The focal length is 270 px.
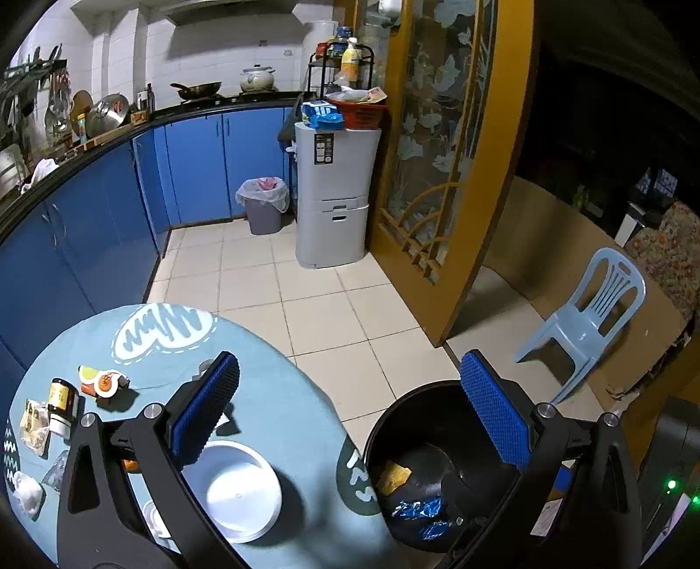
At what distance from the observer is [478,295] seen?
1249mm

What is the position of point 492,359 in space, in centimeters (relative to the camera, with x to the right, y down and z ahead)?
(58.1, 31.8, 95.4)

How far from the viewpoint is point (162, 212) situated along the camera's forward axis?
134.7 cm

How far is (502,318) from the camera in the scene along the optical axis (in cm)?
113.1

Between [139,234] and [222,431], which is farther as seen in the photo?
[139,234]

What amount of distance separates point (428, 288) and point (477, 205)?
0.413 m

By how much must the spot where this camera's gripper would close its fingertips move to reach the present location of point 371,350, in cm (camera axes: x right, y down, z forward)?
(8.2, 23.0, 87.9)

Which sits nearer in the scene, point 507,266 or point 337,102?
point 337,102

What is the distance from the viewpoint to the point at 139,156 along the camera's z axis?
0.941 metres

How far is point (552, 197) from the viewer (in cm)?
105.7

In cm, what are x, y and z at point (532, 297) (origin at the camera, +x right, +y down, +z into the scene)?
(101.5, 8.9, 125.0)

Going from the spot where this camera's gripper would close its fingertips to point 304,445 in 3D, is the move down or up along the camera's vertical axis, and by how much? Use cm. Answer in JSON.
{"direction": "down", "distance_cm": 12.0}

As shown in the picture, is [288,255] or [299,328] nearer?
[299,328]

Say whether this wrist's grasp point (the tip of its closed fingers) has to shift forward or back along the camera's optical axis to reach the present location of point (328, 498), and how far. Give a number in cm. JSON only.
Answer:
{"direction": "forward", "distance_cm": 4.9}

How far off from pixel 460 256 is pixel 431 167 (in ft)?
1.117

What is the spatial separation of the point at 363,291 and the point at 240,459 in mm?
1108

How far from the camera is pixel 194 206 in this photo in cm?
149.9

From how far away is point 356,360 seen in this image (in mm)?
966

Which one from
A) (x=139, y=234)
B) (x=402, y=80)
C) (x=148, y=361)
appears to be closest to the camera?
(x=148, y=361)

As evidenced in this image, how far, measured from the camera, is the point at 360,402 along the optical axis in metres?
0.838

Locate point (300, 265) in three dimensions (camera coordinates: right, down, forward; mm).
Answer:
(-256, -83, 1376)

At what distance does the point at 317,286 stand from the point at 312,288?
0.028m

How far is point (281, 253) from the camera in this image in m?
1.436

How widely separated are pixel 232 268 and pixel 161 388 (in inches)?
45.91

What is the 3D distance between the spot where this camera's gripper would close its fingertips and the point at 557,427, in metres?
0.100

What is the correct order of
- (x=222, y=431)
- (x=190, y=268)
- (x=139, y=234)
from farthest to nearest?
(x=190, y=268) > (x=139, y=234) > (x=222, y=431)

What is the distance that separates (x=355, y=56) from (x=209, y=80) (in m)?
1.237
